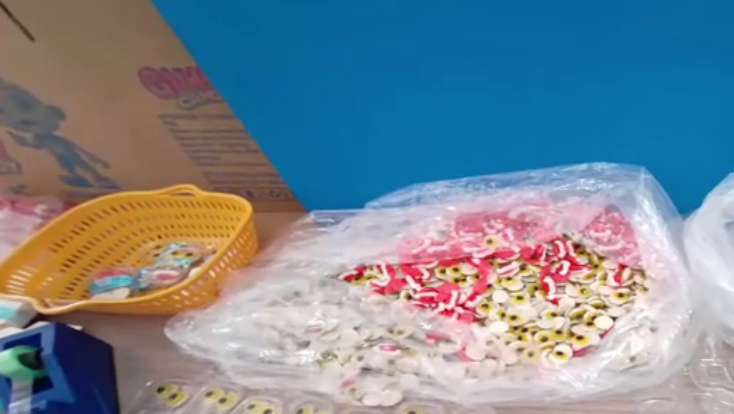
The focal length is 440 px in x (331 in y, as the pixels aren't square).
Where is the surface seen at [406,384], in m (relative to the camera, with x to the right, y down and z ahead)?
(0.025, 0.238, 0.447)

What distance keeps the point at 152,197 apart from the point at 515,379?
1.912ft

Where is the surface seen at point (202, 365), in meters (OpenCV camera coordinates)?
(-0.177, 0.229, 0.551)

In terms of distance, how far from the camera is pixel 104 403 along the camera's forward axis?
1.780 feet

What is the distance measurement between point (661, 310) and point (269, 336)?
0.44 meters

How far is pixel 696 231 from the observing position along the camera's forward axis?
1.189 ft

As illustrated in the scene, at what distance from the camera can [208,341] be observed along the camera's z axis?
1.746ft

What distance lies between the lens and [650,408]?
0.33 metres

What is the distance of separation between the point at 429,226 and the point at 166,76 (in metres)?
0.38

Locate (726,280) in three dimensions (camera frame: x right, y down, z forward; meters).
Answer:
(0.340, 0.077, 0.347)

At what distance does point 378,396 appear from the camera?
44.2 cm

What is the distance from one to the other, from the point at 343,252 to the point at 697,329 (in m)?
0.45

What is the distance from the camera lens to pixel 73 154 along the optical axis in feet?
2.84

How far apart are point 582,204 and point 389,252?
0.841ft

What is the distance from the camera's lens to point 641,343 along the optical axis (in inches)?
14.19

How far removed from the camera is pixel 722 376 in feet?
1.07

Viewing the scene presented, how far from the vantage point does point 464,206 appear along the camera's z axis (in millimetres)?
522
